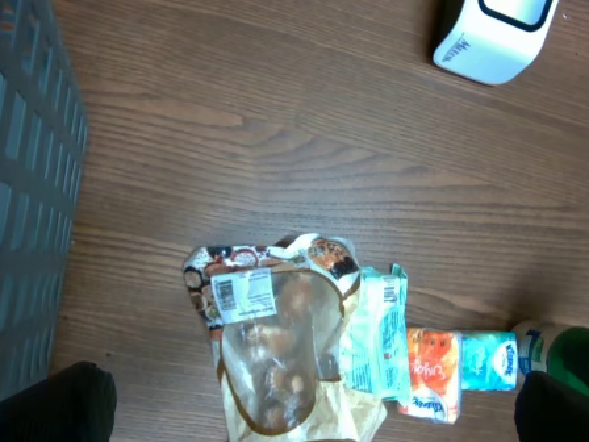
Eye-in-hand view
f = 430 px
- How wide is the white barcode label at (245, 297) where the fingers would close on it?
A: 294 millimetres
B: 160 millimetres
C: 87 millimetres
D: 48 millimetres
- D
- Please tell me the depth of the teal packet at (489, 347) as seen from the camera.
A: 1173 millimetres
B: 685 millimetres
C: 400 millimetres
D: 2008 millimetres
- C
